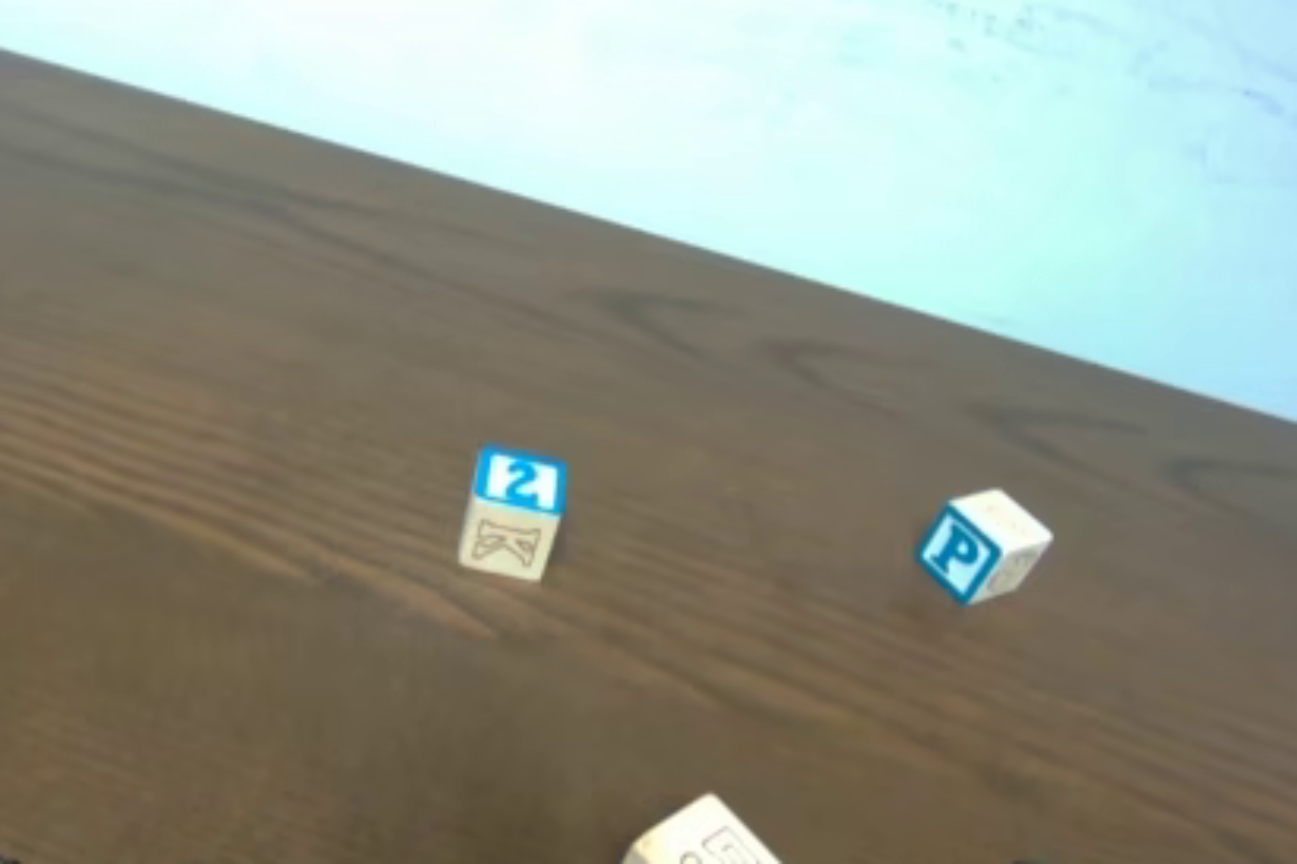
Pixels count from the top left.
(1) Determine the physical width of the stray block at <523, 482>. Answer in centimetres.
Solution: Just about 2.9 centimetres.
